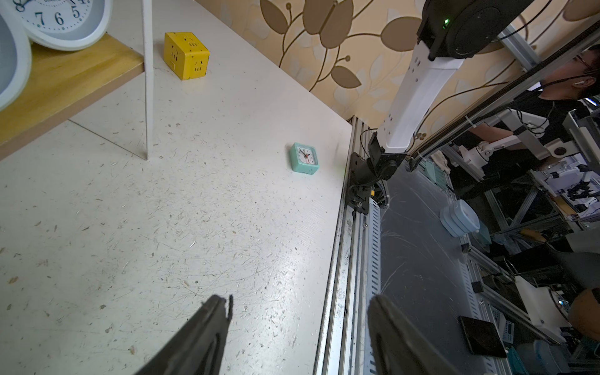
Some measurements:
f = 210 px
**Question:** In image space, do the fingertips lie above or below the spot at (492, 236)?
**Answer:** below

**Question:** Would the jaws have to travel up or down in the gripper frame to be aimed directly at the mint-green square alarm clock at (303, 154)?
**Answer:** down

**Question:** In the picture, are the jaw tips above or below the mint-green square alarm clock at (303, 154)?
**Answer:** below

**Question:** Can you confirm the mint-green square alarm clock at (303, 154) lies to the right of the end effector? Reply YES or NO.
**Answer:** YES

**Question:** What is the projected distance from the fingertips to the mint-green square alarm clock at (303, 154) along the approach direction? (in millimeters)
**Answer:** 400 mm

